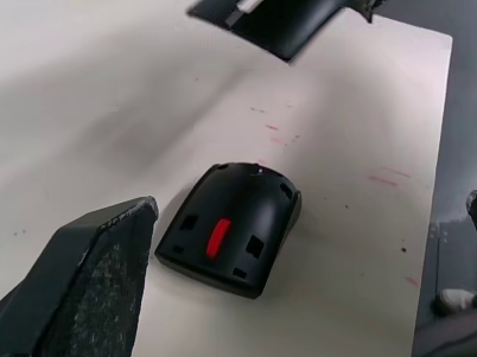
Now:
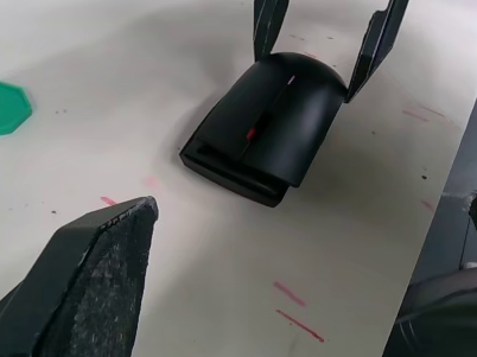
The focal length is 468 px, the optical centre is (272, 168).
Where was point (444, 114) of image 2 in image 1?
[410, 174]
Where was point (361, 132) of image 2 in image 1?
[333, 207]
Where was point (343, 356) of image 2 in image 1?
out of view
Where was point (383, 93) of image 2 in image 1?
[348, 159]
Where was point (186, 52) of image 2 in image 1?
[146, 142]
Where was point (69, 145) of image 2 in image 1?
hidden
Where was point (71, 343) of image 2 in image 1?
on the gripper
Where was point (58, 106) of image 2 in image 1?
[16, 226]
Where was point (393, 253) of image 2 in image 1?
[385, 343]
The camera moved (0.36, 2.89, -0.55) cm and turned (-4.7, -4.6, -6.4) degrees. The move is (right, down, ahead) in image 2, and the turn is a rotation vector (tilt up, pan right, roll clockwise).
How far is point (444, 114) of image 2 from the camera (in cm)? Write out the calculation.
Match in image 1: (410, 174)
Lens distortion: small
With the camera's turn undone = (410, 174) rotated by (4.7, 4.6, 6.4) degrees = (453, 153)
Disparity in y = 153 - 114 = 39 px
Pixels from centre = 153 - 168 = -15 px
Depth = (focal length * move down - pixels from centre * move ahead) / disparity = (468 * 2.89 - (-15) * (-0.55)) / 39 = (1352.52 - 8.25) / 39 = 1344.27 / 39 = 34.5 cm
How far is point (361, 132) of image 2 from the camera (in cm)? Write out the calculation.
Match in image 1: (333, 207)
Lens distortion: small
With the camera's turn undone = (333, 207) rotated by (4.7, 4.6, 6.4) degrees = (369, 178)
Disparity in y = 178 - 132 = 46 px
Pixels from centre = 178 - 168 = 10 px
Depth = (focal length * move down - pixels from centre * move ahead) / disparity = (468 * 2.89 - 10 * (-0.55)) / 46 = (1352.52 - (-5.5)) / 46 = 1358.02 / 46 = 29.5 cm
